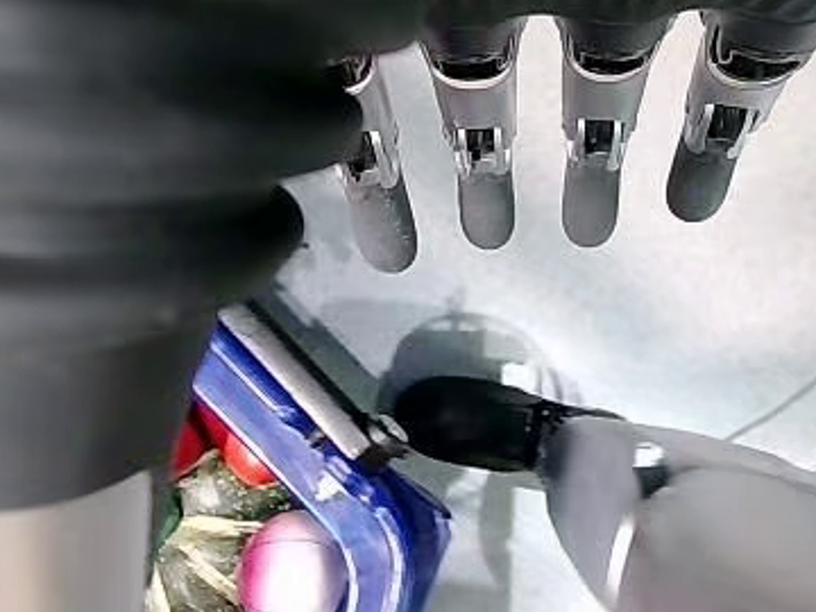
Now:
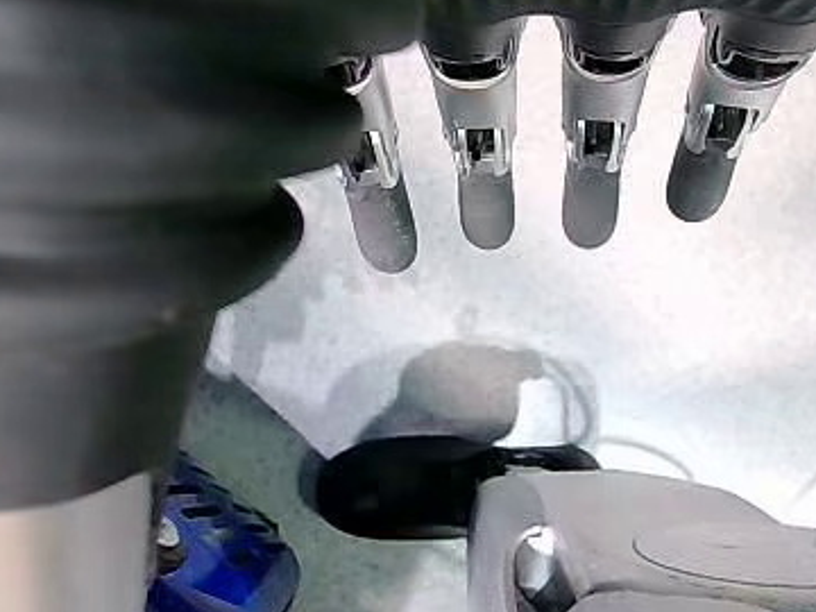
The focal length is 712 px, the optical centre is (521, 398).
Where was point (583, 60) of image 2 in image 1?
on the gripper
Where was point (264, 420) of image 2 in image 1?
[349, 369]
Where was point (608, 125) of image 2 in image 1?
on the gripper
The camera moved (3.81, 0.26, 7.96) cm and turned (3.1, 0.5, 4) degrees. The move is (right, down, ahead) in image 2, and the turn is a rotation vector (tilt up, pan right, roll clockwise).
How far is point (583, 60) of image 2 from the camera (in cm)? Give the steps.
In image 1: it moves with the camera, so can't triangulate
Depth by eye: about 13.9 cm
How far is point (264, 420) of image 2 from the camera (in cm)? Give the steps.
In image 1: (349, 369)
Lens distortion: small
With the camera's turn undone = (349, 369) rotated by (-3.1, -0.5, -4) degrees = (342, 420)
Parallax in x = 342 - 264 = 78 px
Pixels from centre = 342 - 521 = -179 px
Depth = (focal length * move right - pixels from centre * move ahead) / parallax = (712 * 3.81 - (-179) * 7.96) / 78 = (2712.72 - (-1424.84)) / 78 = 4137.56 / 78 = 53.0 cm
